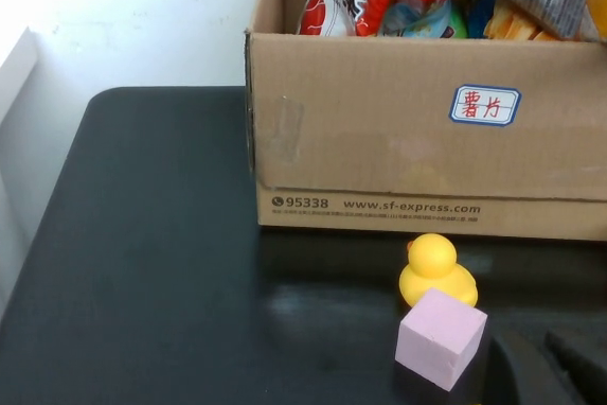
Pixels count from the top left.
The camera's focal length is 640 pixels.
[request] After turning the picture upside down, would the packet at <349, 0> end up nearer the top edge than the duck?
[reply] no
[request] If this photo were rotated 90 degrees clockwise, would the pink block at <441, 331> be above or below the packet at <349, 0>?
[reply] below
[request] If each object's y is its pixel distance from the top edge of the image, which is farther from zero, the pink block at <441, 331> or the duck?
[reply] the pink block
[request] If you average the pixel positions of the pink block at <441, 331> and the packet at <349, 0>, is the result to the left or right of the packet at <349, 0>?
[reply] right
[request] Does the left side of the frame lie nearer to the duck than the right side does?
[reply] no
